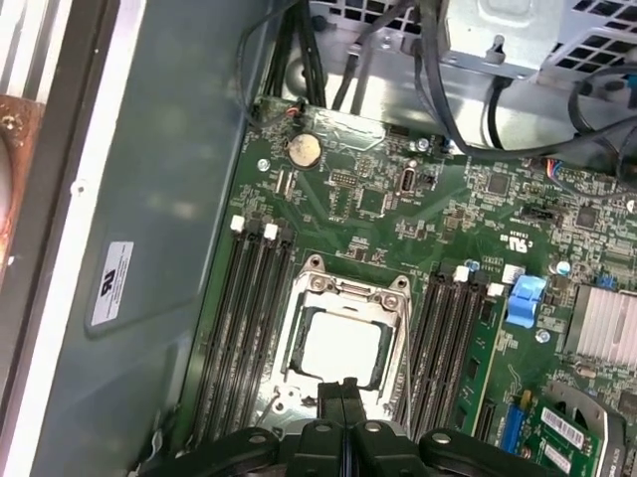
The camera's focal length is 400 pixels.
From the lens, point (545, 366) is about 24 cm away.
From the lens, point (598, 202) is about 24 cm away.
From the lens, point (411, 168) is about 24 cm away.
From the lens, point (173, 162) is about 17 cm away.
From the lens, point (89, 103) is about 10 cm away.
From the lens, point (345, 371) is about 24 cm away.
